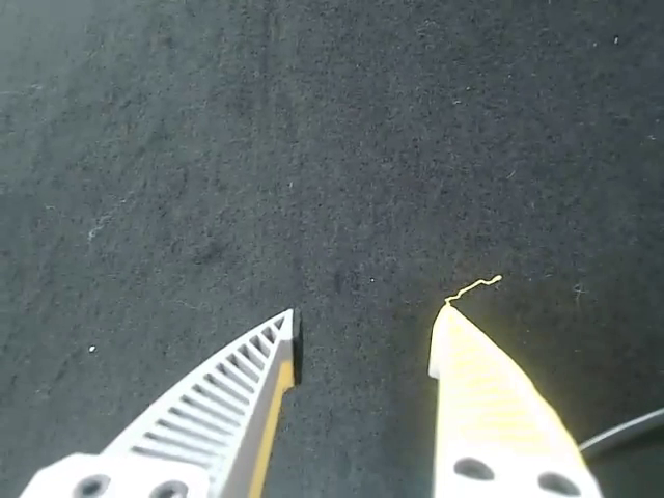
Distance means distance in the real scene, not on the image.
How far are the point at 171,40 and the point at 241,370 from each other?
0.194 m

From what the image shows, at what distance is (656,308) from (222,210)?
16.0cm

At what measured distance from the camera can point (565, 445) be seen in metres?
0.079

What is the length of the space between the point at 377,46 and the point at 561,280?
123 mm

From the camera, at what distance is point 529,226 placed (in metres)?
0.167

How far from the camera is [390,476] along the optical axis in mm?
154

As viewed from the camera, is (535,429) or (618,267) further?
(618,267)

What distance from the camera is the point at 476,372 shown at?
0.100 metres

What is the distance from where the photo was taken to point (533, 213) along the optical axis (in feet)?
0.550

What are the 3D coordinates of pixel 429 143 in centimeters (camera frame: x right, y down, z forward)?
(4.2, -3.9, 18.6)

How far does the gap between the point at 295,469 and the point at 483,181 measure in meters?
0.123

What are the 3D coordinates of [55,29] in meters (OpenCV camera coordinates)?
(-0.147, -0.118, 0.262)

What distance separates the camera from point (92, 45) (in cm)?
25.0

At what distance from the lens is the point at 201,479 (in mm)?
74

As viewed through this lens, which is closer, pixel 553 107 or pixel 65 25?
pixel 553 107

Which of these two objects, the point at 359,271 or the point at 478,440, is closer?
the point at 478,440

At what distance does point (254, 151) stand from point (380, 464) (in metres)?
0.132

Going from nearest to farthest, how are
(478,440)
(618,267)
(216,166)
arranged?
1. (478,440)
2. (618,267)
3. (216,166)

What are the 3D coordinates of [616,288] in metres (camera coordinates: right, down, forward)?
(0.096, 0.015, 0.154)

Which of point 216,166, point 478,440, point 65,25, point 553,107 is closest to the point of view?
point 478,440

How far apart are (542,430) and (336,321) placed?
0.317 ft

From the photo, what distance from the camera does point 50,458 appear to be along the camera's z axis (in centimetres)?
18.5

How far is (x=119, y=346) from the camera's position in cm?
19.3
